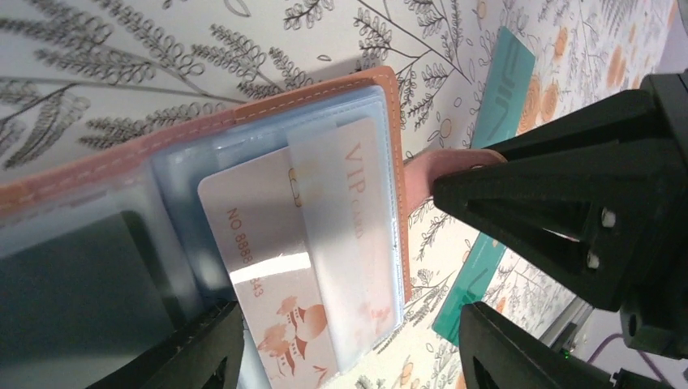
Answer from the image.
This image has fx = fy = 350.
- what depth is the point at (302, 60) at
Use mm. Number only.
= 99
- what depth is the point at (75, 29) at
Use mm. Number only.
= 64
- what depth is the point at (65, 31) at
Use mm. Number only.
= 63
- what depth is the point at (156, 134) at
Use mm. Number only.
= 77
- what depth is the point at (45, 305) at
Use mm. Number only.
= 69
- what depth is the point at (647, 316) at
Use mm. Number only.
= 112
